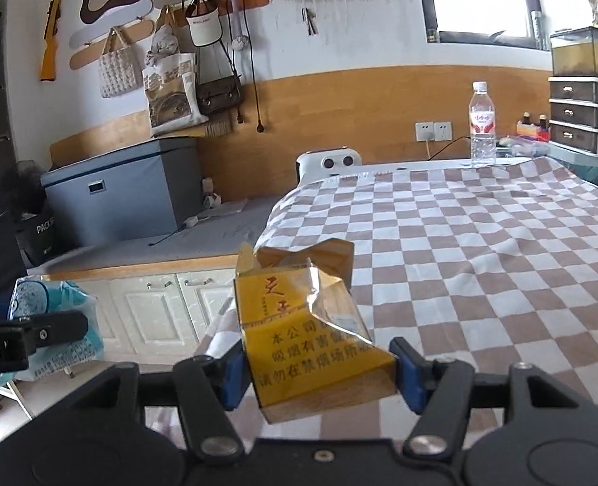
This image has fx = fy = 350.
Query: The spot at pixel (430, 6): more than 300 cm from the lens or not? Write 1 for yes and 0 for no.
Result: 0
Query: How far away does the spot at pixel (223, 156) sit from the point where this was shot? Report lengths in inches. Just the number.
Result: 63.3
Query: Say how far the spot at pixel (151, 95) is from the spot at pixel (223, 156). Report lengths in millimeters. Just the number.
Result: 463
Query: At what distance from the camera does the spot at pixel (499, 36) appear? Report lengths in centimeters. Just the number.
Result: 127.7
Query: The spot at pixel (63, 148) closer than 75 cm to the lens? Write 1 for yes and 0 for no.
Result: 0
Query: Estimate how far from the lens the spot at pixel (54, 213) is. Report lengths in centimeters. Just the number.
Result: 141.6
